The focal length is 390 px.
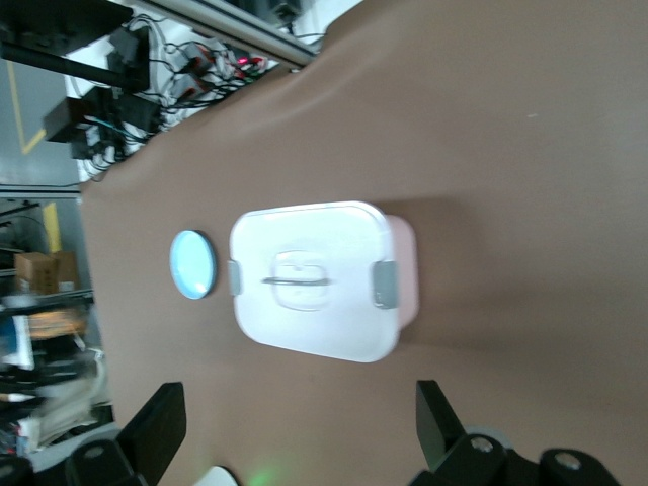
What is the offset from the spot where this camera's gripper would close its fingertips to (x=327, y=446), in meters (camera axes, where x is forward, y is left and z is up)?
(0.665, -0.013, -0.369)

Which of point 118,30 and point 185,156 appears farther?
point 118,30

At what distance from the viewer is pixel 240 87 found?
0.899 m

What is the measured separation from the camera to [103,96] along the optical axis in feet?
4.033

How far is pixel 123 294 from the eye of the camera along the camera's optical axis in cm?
133.1

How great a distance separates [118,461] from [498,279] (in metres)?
0.587

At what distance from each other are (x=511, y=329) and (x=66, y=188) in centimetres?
157.8

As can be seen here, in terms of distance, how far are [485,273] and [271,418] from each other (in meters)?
0.618

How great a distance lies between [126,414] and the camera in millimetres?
1405

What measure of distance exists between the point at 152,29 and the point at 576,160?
1126mm

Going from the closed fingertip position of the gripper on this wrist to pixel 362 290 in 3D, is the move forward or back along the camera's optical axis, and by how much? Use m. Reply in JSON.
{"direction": "forward", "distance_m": 0.397}

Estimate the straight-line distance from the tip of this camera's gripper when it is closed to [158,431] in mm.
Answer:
58

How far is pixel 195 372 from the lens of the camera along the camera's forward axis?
1105 mm

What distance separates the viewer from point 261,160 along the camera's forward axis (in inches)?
34.50

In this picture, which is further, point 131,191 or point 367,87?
point 131,191

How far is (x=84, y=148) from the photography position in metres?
1.319

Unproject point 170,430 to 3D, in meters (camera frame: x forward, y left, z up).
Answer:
(0.135, 0.054, -0.065)

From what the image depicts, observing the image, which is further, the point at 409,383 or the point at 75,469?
the point at 409,383

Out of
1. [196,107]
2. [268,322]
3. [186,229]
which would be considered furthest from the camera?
[186,229]

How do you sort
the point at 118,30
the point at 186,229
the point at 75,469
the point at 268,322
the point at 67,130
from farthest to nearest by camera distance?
1. the point at 67,130
2. the point at 118,30
3. the point at 186,229
4. the point at 268,322
5. the point at 75,469

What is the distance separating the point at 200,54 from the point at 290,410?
875mm

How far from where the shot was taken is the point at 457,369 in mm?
644

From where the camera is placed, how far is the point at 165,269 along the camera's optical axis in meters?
1.154

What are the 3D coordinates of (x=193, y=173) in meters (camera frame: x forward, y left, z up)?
(1.032, 0.350, 0.187)

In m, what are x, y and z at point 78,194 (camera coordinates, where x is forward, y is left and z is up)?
(1.482, 0.946, 0.190)

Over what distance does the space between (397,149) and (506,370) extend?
397mm

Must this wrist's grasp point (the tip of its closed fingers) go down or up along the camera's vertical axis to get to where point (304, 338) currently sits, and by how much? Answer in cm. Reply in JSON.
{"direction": "down", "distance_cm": 9.4}
